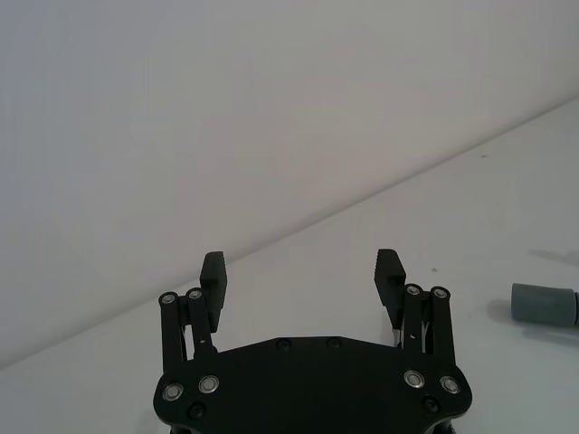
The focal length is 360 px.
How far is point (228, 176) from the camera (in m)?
0.406
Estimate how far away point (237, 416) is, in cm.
8.7
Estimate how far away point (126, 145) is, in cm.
34.8
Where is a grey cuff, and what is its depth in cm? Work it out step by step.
Position in the image: (543, 305)
Edges: (543, 325), (547, 286)
Size in pixels = sqrt((547 - 543)^2 + (325 - 286)^2) = 39 px
Physical size ≈ 2.8 cm
Distance from the camera = focal length * physical size / size in pixels = 360 * 2.8 / 39 = 25.8 cm
